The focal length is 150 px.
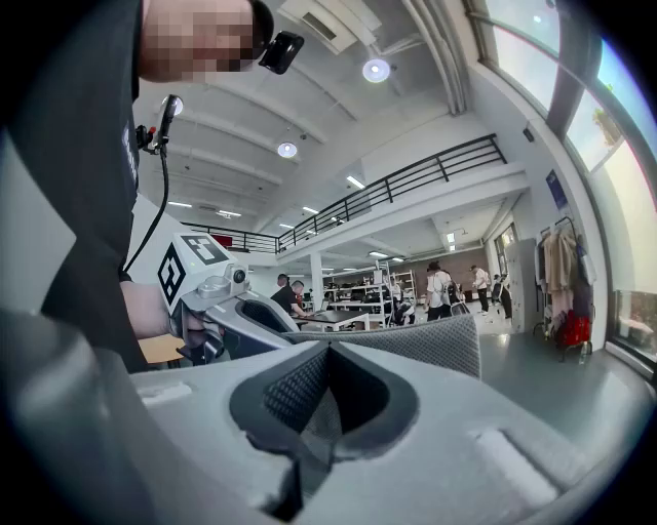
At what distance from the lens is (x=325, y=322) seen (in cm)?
191.6

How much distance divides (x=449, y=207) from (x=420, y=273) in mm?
4731

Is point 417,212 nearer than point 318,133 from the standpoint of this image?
Yes

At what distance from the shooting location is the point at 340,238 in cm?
393.7

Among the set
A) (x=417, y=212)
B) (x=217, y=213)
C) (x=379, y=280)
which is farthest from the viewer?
(x=217, y=213)

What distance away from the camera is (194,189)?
196.19 inches

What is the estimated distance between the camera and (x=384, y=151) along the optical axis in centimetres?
340.5

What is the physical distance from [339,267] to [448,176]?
16.253 ft

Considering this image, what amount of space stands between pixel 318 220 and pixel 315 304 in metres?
2.81

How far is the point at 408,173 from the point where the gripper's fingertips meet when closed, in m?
3.91

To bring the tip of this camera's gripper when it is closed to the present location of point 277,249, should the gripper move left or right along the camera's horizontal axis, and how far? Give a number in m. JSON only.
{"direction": "left", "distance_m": 2.333}

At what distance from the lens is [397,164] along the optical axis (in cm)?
317.7

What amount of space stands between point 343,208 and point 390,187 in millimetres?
1556

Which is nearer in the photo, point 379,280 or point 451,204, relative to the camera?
point 451,204

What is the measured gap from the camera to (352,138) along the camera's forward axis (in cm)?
384.8

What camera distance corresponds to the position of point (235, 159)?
449.6cm

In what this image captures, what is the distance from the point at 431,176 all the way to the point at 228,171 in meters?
6.69

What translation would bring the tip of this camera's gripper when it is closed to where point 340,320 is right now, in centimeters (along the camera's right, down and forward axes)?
(12.8, 68.9, 183.3)

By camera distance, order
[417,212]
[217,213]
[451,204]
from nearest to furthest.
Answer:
[451,204]
[417,212]
[217,213]

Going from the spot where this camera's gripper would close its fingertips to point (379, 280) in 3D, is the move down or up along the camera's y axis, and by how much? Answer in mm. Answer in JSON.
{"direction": "down", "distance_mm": 310}

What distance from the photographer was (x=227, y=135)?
3511 millimetres

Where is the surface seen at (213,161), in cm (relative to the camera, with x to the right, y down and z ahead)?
(-413.0, -358.3, 403.8)

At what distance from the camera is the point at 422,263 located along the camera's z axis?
6.28 m

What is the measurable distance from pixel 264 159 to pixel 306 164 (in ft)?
5.25

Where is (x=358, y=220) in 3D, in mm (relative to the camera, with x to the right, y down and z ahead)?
(648, -994, 3497)

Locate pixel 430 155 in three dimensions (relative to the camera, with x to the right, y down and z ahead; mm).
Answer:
(2172, -2365, 2614)

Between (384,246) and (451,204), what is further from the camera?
(384,246)
